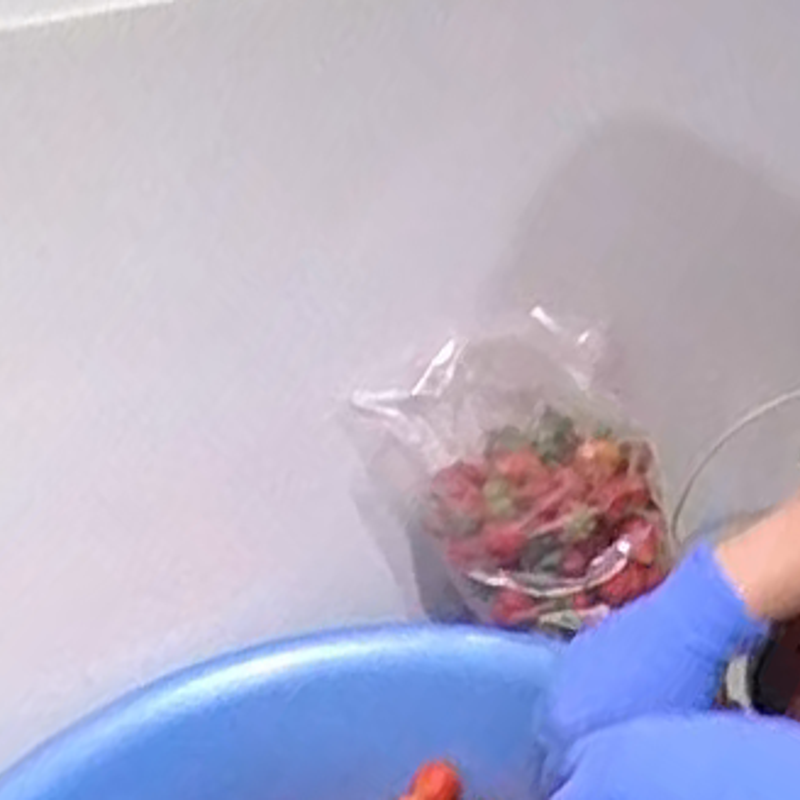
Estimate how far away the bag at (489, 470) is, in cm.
83.8
